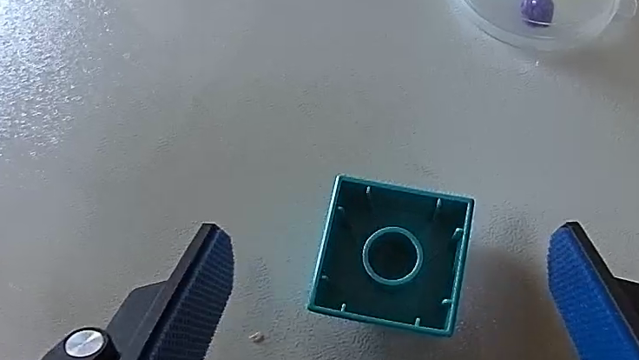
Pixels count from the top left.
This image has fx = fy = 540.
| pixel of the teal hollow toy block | column 392, row 254 |
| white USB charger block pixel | Not found. |
